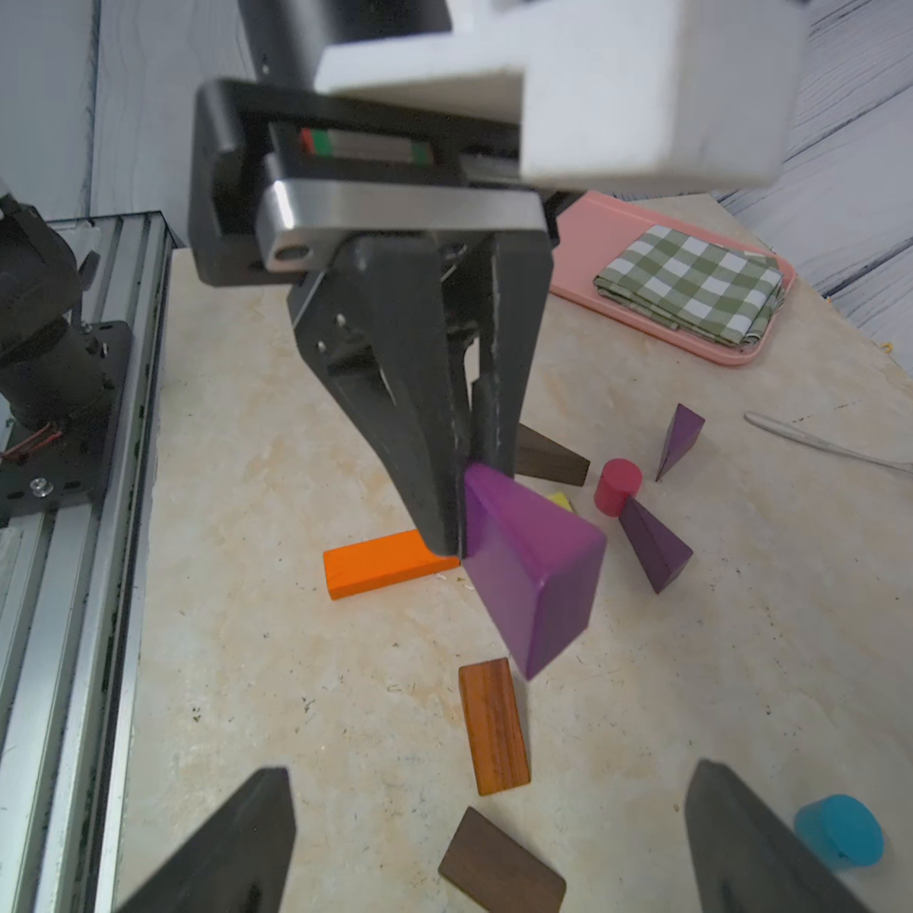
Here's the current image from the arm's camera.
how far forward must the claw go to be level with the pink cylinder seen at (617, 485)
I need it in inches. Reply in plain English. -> Counting only the direction the gripper points, the pink cylinder seen at (617, 485) is ahead of the jaw tips by 10.5 in.
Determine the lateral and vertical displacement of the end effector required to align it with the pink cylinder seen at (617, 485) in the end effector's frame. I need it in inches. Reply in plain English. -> Aligning the claw with the pink cylinder seen at (617, 485) in gripper coordinates takes 3.3 in to the right and 3.0 in down.
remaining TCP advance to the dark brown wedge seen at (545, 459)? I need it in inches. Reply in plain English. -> For the fingertips to be even with the dark brown wedge seen at (545, 459), the arm must advance 11.7 in.
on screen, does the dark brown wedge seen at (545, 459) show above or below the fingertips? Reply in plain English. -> In the 2D image, the dark brown wedge seen at (545, 459) is above the fingertips.
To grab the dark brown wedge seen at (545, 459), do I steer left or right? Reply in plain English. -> Aligning the TCP with the dark brown wedge seen at (545, 459) requires a shift to the right.
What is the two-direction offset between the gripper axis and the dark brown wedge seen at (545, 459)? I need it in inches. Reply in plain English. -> Aligning the claw with the dark brown wedge seen at (545, 459) in the gripper frame takes 1.4 in to the right and 2.8 in down.
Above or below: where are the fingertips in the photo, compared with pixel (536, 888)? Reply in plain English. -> In the photo, the fingertips are above pixel (536, 888).
